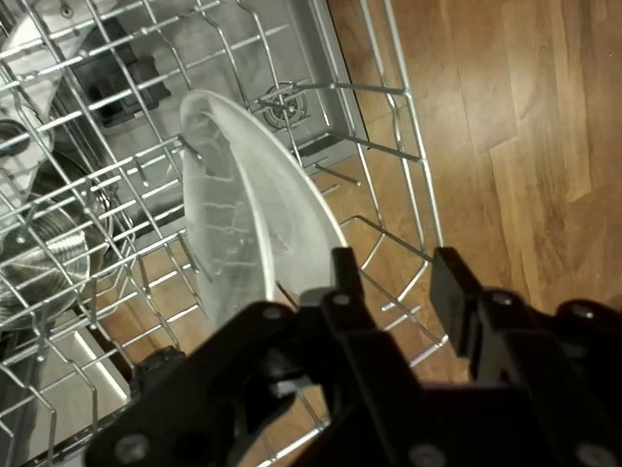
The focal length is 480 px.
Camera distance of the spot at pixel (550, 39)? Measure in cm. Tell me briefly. That's 125.1 centimeters.
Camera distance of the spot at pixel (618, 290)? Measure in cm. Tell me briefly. That's 173.3 centimeters.
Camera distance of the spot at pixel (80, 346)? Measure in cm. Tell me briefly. That's 85.4 centimeters.
